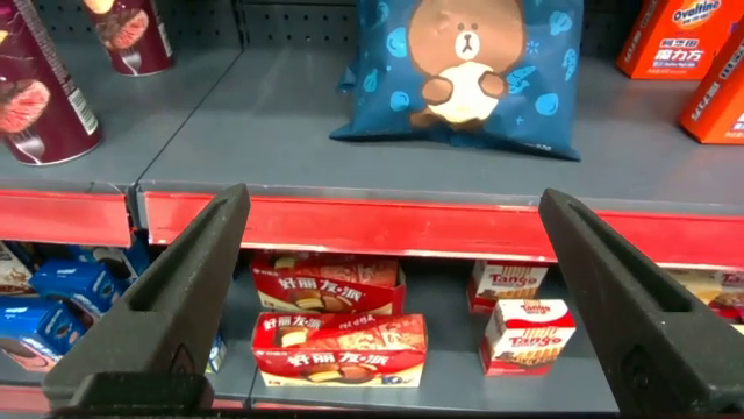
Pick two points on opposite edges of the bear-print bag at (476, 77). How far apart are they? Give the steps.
True size: about 21.7 cm
Opposite edges: (344, 74), (575, 80)
Size in pixels = sqrt((575 - 344)^2 + (80 - 74)^2) = 231 px
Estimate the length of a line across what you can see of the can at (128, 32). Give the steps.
True size: about 6.7 cm
Opposite edges: (103, 43), (161, 20)
Size in pixels = sqrt((161 - 103)^2 + (43 - 20)^2) = 62 px
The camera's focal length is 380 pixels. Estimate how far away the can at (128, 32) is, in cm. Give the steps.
Depth = focal length * true size / size in pixels = 380 * 6.7 / 62 = 41.1 cm
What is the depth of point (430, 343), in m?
0.64
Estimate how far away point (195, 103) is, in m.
0.39
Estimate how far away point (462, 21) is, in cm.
26.7
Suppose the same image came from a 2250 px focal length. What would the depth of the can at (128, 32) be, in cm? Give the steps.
Depth = focal length * true size / size in pixels = 2250 * 6.7 / 62 = 243.1 cm
